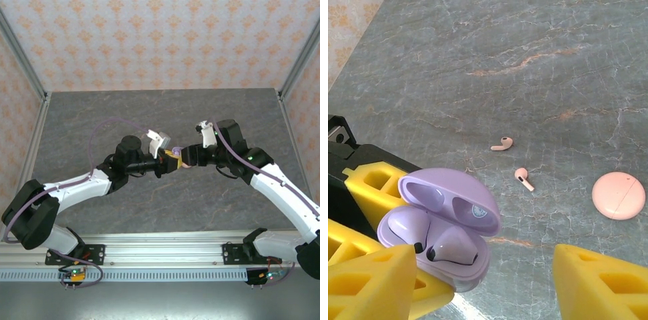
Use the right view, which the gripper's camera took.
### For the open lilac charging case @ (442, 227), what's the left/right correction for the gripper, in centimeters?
My estimate is 1.8 cm left.

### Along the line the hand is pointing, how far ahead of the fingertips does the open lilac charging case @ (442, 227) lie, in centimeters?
I'd say 1.7 cm.

